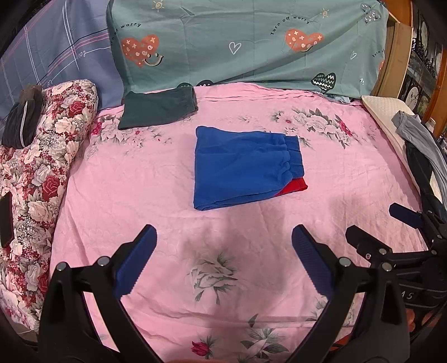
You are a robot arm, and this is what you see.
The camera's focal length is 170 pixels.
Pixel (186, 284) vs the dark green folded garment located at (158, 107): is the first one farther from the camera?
No.
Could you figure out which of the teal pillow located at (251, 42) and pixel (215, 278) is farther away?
teal pillow located at (251, 42)
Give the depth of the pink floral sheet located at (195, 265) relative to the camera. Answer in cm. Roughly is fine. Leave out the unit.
25
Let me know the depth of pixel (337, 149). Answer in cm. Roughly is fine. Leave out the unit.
43
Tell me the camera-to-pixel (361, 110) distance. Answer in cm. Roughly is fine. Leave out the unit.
60
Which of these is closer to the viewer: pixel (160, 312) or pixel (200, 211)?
pixel (160, 312)
